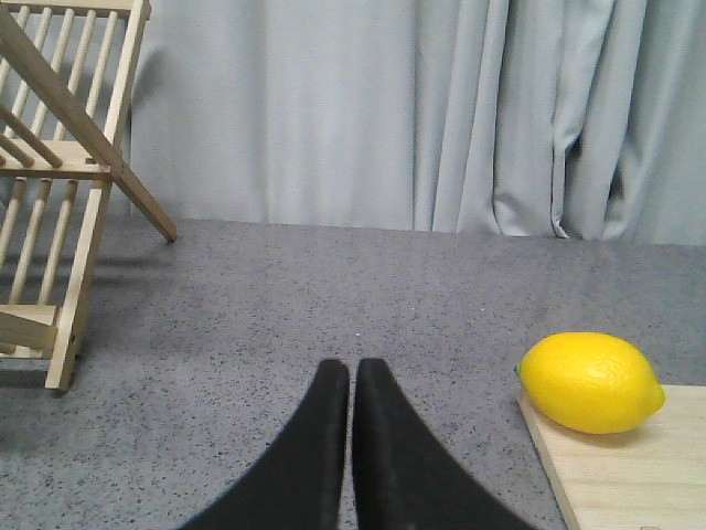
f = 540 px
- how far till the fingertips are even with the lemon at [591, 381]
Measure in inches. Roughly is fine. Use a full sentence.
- The along-axis distance from the fingertips to the lemon at [591, 381] works out to 8 in.
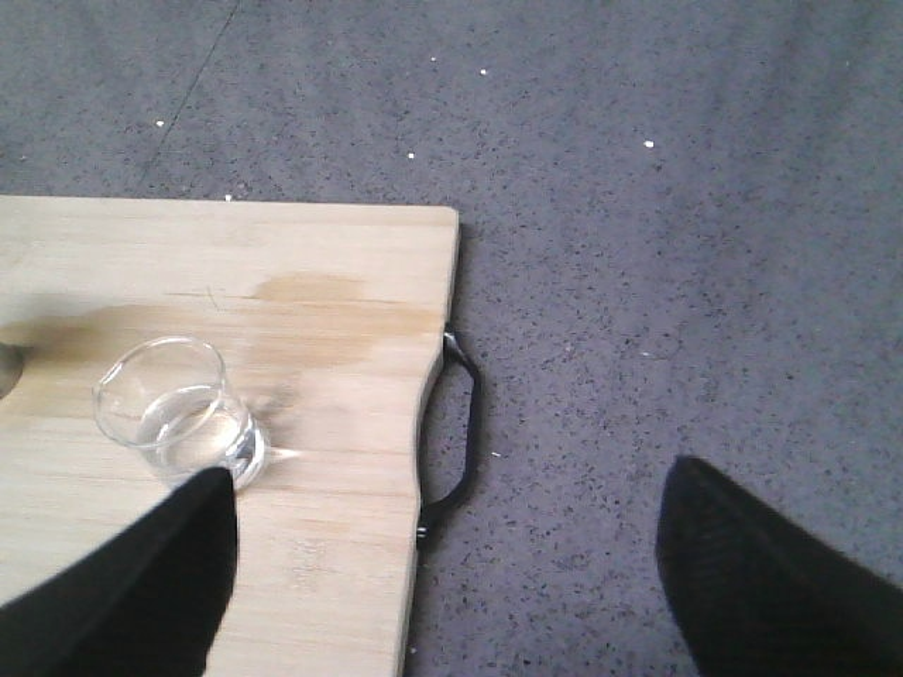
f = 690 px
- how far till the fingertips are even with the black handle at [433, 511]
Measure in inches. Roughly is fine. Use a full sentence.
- The along-axis distance from the fingertips to the black handle at [433, 511] works out to 6 in.
